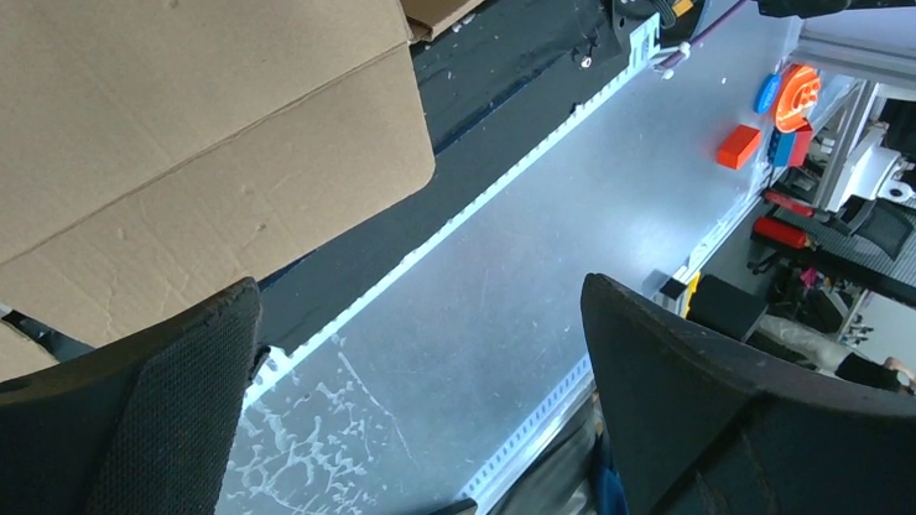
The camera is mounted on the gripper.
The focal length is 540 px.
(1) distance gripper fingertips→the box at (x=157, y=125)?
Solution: 11.1 cm.
